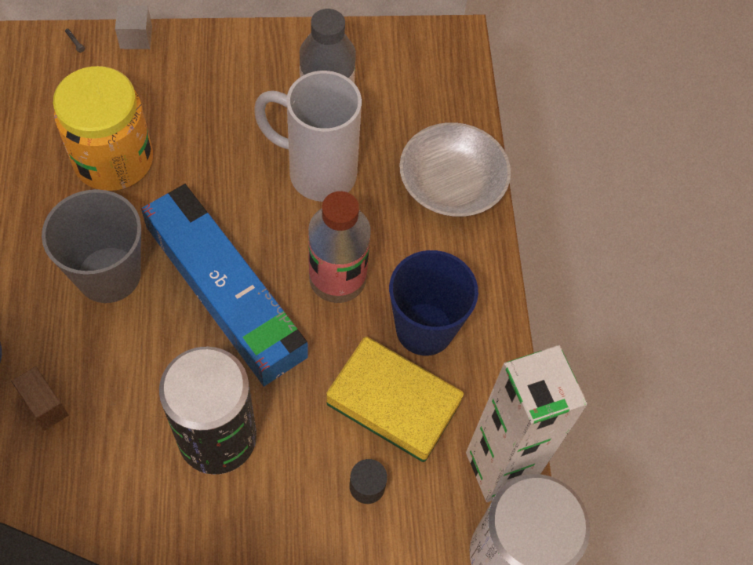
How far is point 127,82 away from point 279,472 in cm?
36.7

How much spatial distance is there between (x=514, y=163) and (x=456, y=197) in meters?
0.943

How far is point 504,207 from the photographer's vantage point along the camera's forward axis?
3.222 feet

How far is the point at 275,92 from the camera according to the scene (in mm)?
907

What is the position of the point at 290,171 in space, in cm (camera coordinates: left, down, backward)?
(8.2, -10.5, -96.9)

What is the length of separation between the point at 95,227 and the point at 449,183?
0.333 meters

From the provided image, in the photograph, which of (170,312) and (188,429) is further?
(170,312)

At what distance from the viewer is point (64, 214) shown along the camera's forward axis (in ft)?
2.874

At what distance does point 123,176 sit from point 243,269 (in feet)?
0.509

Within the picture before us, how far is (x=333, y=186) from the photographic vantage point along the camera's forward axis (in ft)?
3.128

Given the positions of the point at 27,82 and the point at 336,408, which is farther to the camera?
the point at 27,82

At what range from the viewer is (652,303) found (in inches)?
69.98

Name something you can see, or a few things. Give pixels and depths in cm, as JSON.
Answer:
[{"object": "block", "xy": [40, 398], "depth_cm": 83.7}, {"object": "box", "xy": [525, 419], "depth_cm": 68.2}]

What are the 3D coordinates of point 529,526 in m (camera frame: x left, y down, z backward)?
(-0.110, 0.175, -0.731)

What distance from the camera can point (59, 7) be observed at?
122.9 centimetres

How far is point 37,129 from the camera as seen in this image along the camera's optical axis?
994 mm

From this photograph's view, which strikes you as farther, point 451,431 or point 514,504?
point 451,431

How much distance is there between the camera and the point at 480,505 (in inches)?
33.40
